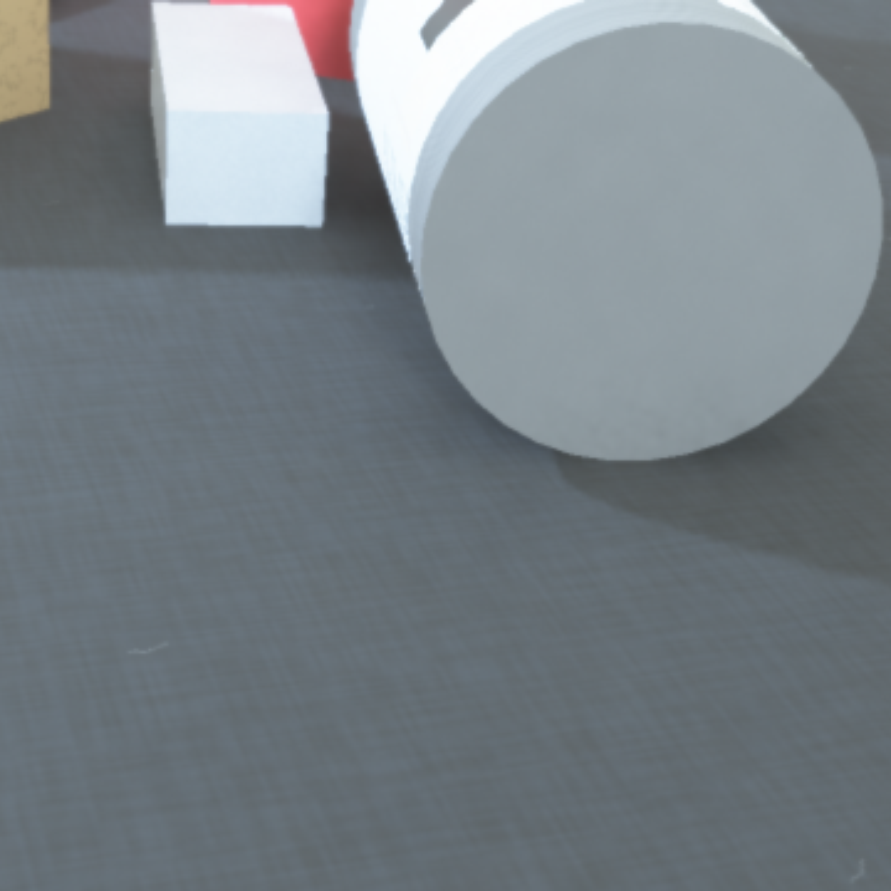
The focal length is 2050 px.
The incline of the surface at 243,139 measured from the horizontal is 90°.
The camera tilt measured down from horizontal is 27°.
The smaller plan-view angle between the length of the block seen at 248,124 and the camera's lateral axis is 81°.
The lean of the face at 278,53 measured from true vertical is 90°.
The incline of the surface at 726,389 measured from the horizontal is 90°.
